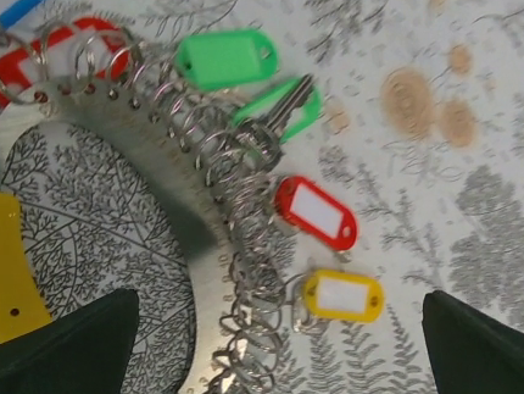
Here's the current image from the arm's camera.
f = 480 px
<question>How wide does the hand have to open to take the green key at (x=222, y=59)?</question>
<answer>2.2 centimetres</answer>
<question>Ignore everything else; how wide is the yellow key at (x=333, y=295)?</question>
<answer>2.1 centimetres</answer>
<question>What's the length of the vector from the green key at (x=222, y=59) to the yellow key at (x=333, y=295)?</question>
<answer>11.4 centimetres</answer>
<question>the depth at the yellow key at (x=333, y=295)?</question>
<answer>22.0 centimetres</answer>
